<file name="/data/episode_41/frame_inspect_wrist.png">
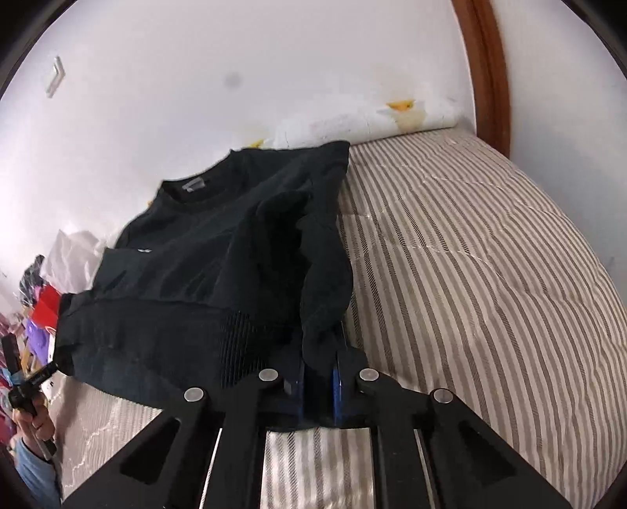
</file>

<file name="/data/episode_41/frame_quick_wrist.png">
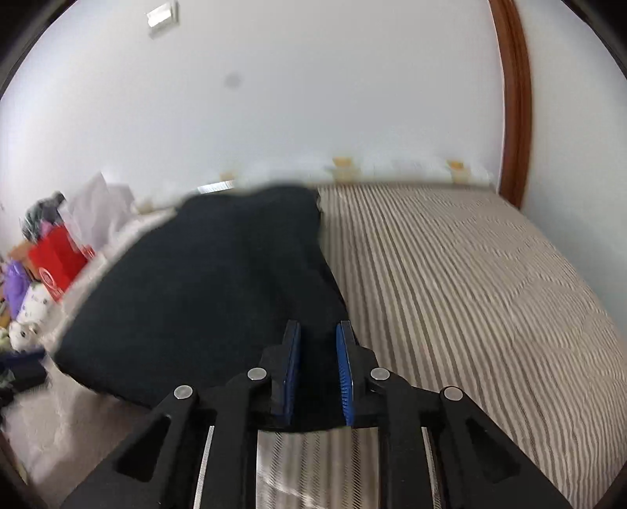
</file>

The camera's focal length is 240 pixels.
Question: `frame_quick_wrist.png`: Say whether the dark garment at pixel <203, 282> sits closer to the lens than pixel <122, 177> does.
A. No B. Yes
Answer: B.

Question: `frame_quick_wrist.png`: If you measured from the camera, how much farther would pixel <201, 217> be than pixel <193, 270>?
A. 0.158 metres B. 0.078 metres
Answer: B.

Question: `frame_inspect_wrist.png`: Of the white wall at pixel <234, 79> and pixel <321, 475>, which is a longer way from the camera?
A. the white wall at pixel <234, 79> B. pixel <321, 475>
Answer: A.

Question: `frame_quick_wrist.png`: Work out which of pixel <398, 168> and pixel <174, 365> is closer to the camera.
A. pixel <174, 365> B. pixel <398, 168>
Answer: A.

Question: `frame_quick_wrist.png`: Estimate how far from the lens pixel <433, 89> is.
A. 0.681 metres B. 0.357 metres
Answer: B.

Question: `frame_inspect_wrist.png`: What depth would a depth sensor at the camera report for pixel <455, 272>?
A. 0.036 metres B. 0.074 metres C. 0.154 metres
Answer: C.

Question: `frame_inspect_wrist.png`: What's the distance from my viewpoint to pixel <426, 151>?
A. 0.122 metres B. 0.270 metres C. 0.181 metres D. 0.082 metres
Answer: B.

